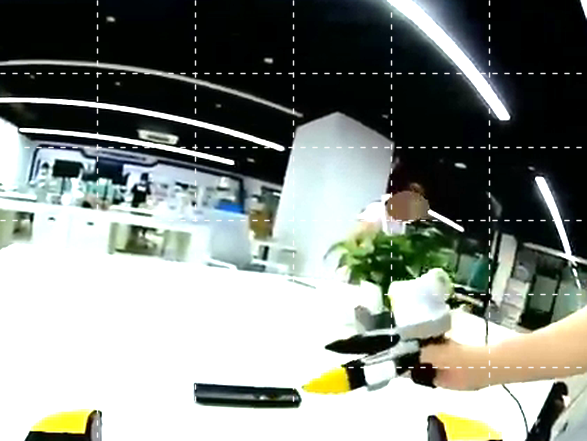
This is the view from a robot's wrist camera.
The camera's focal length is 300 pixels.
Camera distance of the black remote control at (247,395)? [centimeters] About 34.6 cm
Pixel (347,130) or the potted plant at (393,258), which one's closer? The potted plant at (393,258)
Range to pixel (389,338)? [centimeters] About 33.8 cm
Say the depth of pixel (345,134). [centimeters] About 307.6 cm
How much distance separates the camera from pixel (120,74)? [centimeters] About 278.9 cm
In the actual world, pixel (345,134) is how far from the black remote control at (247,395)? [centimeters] About 303.5 cm
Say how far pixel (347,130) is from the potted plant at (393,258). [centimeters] About 257.3 cm
